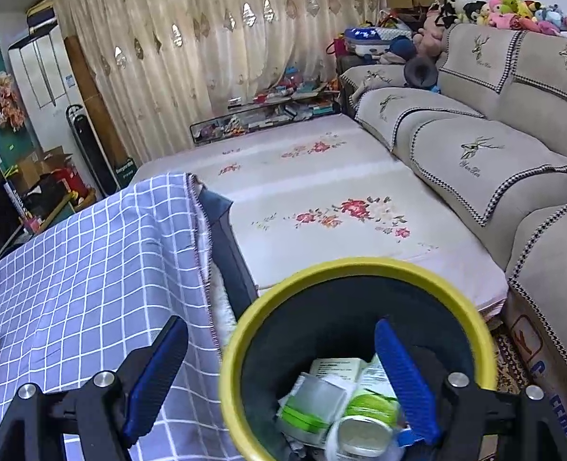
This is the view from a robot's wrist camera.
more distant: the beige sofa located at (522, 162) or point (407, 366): The beige sofa located at (522, 162).
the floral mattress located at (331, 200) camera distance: 1.268 metres.
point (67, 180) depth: 1.838 metres.
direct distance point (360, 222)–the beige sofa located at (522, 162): 0.660 metres.
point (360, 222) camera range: 1.105 metres.
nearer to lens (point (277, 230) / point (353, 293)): Point (353, 293).
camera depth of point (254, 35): 2.200 metres.
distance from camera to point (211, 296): 0.326 metres.
